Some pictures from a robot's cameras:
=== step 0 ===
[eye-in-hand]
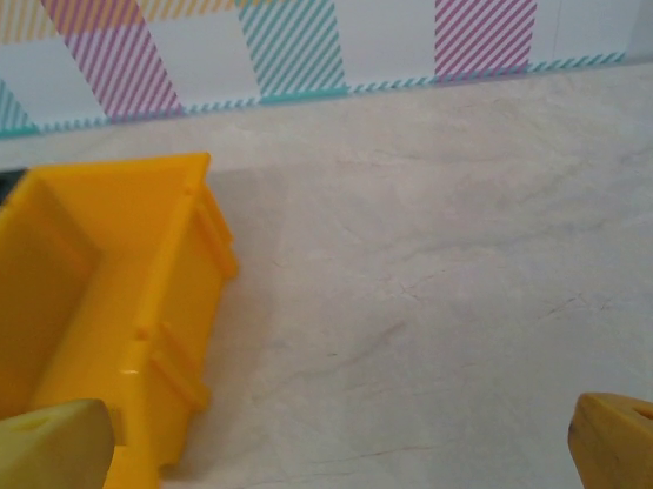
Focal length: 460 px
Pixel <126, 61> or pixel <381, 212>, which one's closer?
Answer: Pixel <381, 212>
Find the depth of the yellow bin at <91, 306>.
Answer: 31.0 centimeters
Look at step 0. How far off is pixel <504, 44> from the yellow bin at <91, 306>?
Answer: 41.2 centimeters
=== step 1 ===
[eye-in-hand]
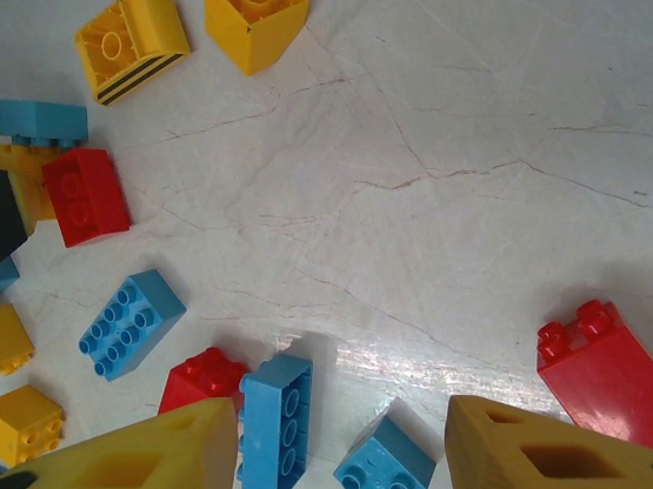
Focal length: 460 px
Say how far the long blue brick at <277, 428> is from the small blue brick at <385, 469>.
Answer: 5.1 centimeters
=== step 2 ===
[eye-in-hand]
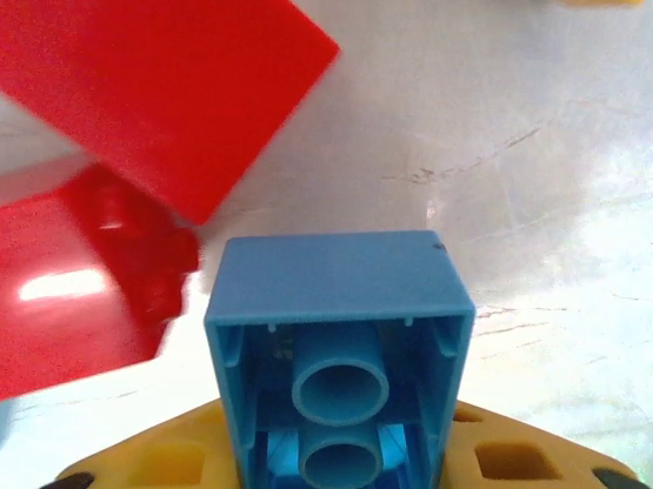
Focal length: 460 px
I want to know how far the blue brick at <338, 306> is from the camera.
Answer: 5.6 centimeters
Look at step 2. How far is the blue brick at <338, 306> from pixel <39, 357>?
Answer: 5.4 centimeters
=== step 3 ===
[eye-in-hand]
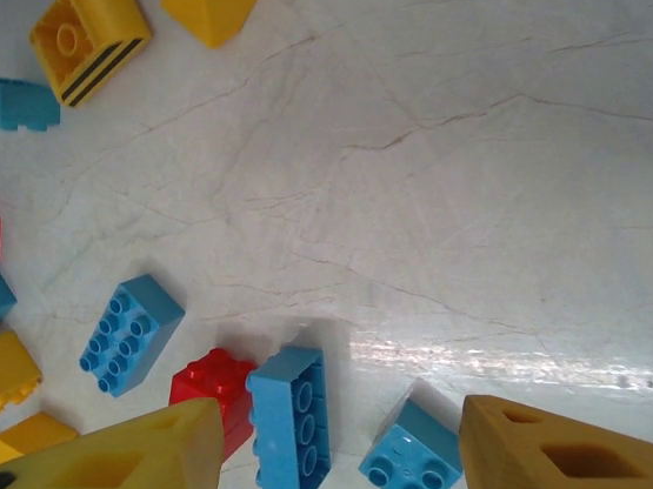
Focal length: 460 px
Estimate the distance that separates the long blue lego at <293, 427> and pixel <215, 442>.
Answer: 10.6 centimeters
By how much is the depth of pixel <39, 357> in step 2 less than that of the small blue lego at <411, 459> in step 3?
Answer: 10.6 centimeters
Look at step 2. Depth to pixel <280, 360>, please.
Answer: 7.1 centimeters
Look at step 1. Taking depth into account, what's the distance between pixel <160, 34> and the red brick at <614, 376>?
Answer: 23.4 centimeters
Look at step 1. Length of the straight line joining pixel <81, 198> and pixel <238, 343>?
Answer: 11.8 centimeters
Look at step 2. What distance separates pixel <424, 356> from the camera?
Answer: 6.9 centimeters
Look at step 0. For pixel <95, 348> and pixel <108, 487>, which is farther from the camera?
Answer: Pixel <95, 348>
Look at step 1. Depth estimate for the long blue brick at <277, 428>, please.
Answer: 20.6 centimeters
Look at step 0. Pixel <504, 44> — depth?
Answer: 42.6 centimeters
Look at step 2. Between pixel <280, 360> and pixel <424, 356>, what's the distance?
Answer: 2.2 centimeters
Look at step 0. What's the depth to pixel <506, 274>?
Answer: 27.7 centimeters
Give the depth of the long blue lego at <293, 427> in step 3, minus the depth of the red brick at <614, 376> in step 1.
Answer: 4.3 centimeters
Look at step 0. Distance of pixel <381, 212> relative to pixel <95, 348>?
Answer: 20.7 centimeters
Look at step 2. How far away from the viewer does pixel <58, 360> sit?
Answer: 7.7 centimeters
